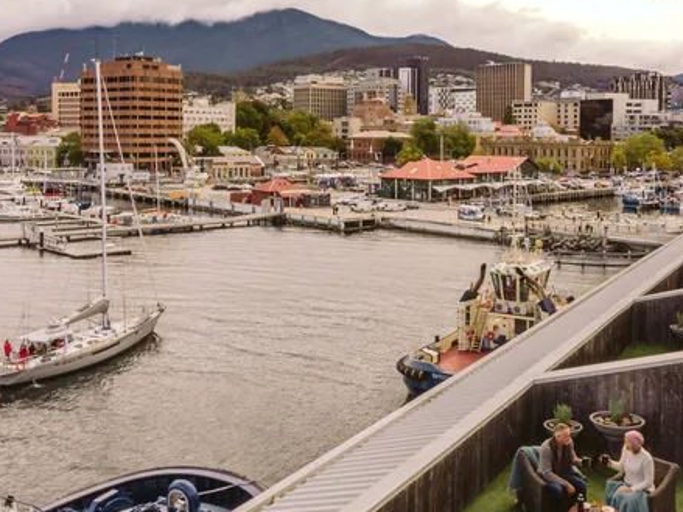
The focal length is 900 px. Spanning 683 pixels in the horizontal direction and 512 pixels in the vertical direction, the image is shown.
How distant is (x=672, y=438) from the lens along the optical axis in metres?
9.68

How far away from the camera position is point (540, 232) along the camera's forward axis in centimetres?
5735

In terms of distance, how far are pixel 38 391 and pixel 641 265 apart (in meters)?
17.3

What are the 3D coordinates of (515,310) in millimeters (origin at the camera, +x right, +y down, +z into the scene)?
(4733, 1481, 24222)

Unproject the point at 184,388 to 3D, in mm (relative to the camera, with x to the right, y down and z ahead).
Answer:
(-4391, 3705, 25507)

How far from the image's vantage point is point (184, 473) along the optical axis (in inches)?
624

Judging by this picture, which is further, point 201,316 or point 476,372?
point 201,316

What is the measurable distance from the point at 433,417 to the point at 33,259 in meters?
45.2

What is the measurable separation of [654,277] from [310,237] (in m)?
44.8

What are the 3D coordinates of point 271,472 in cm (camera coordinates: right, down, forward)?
(-150, 464, 1942)

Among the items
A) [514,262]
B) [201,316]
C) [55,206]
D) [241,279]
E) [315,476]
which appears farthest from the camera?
[55,206]

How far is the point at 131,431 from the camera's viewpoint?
72.5ft

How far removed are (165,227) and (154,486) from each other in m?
51.2

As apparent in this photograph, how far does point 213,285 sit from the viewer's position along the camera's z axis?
4147 cm

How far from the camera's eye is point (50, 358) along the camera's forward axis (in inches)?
1050

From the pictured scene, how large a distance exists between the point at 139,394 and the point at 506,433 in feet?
57.1

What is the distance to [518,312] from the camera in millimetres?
24202

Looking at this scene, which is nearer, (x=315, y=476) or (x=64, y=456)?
(x=315, y=476)

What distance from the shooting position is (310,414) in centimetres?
2297

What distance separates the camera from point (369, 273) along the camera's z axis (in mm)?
44527

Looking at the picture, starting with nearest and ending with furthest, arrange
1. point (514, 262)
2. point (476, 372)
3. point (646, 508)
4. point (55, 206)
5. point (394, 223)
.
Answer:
point (646, 508)
point (476, 372)
point (514, 262)
point (394, 223)
point (55, 206)

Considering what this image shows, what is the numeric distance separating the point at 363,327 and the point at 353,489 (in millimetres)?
23991

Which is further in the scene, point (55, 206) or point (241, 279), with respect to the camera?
point (55, 206)
